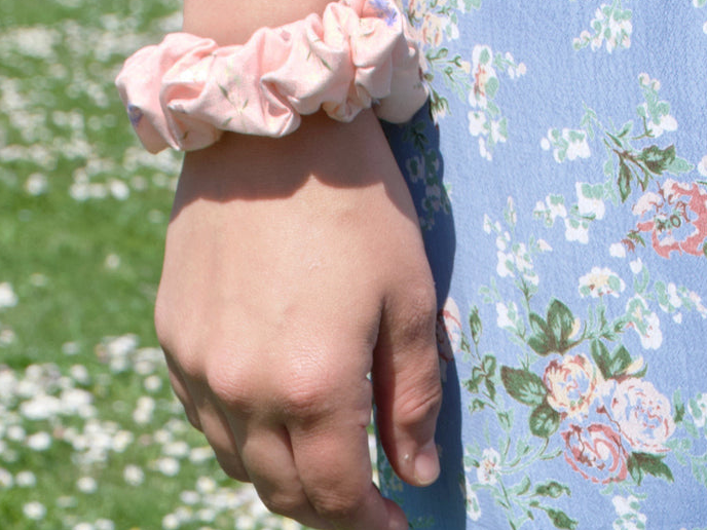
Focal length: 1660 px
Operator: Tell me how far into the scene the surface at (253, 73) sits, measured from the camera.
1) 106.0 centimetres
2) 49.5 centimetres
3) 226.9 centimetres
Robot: 2
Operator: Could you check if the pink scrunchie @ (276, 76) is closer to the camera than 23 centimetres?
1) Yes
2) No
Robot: 2
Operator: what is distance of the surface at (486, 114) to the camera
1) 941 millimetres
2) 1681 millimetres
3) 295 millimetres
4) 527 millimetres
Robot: 4
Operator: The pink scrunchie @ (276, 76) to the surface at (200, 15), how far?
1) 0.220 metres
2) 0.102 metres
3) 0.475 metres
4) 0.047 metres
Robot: 4
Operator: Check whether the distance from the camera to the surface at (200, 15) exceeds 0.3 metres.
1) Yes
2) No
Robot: 1
